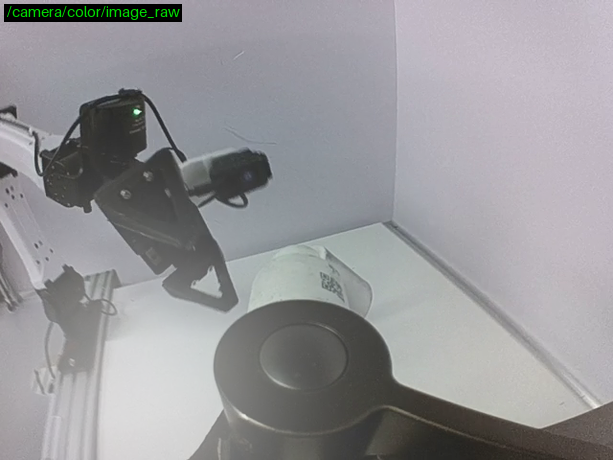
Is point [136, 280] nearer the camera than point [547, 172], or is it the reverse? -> Point [547, 172]
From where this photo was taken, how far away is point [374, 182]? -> 84.7 centimeters
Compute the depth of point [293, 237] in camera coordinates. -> 82.9 centimeters
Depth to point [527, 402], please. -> 36.8 centimeters
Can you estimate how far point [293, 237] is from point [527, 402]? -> 63.1 centimeters
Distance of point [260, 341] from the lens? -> 5.3 centimeters
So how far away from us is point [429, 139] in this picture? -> 68.4 centimeters
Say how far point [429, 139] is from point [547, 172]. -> 30.8 centimeters
